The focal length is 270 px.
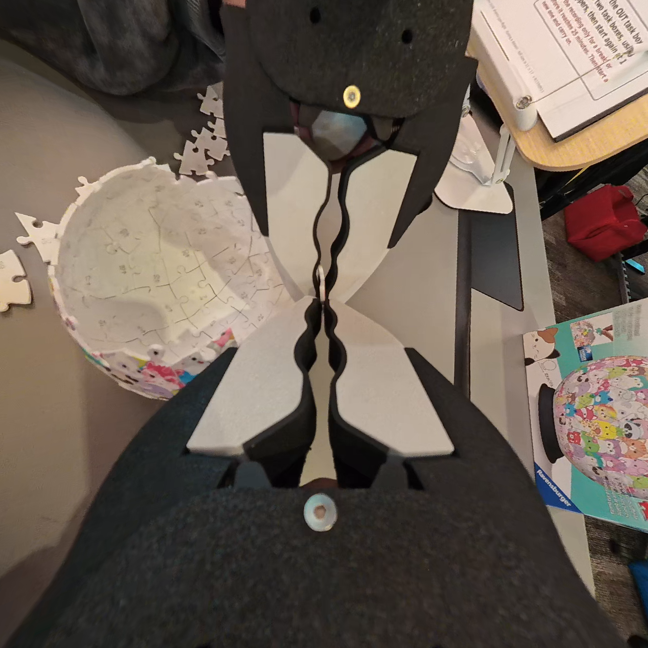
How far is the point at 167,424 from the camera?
0.224ft

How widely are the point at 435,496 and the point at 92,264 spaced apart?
174mm

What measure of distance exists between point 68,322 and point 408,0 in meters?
0.17

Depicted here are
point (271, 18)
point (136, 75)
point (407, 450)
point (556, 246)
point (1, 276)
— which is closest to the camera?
point (407, 450)

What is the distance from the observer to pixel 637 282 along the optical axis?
6.948 ft

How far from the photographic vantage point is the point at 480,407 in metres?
0.29

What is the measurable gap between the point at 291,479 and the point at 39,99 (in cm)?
36.8

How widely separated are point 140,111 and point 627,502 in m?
0.54

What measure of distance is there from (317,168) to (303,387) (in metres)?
0.09

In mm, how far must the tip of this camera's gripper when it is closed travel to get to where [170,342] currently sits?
120

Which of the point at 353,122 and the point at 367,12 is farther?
the point at 353,122

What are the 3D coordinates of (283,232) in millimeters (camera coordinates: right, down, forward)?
(-19, -43, 126)

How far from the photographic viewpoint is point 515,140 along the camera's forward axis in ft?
0.92

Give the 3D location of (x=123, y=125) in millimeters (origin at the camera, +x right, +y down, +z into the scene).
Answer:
(-181, -179, 245)

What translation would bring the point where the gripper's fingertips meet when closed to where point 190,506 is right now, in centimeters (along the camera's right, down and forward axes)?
(-2.4, 4.4, -9.3)

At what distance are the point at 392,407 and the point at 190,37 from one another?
0.30 m

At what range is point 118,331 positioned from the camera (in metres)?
0.15

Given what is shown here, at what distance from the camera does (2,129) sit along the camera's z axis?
0.21m

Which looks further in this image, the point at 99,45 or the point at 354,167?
the point at 99,45

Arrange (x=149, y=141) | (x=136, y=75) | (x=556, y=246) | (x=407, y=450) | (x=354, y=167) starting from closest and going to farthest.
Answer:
(x=407, y=450), (x=354, y=167), (x=136, y=75), (x=149, y=141), (x=556, y=246)

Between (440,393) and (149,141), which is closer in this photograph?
(440,393)

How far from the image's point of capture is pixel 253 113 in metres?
0.10

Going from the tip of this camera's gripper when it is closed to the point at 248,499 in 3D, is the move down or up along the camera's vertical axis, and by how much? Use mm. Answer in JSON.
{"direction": "down", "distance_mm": 43}

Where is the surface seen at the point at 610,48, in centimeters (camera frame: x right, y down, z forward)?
(24.9, -24.0, 23.6)

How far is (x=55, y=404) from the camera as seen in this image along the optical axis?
6.62 inches

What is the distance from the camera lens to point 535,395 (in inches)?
12.39

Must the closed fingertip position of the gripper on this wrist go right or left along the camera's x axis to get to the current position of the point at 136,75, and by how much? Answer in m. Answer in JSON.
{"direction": "left", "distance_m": 0.148}
